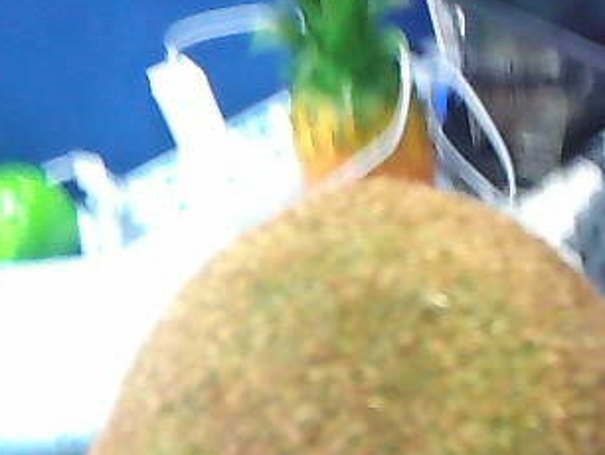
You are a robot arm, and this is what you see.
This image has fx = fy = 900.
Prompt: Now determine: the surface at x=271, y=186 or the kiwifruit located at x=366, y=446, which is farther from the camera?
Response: surface at x=271, y=186

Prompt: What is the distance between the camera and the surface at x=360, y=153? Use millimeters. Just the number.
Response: 584

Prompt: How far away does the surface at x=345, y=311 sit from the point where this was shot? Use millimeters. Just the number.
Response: 85

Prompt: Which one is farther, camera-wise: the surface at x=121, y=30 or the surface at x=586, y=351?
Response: surface at x=121, y=30

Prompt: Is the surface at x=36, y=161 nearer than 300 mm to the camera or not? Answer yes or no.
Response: no

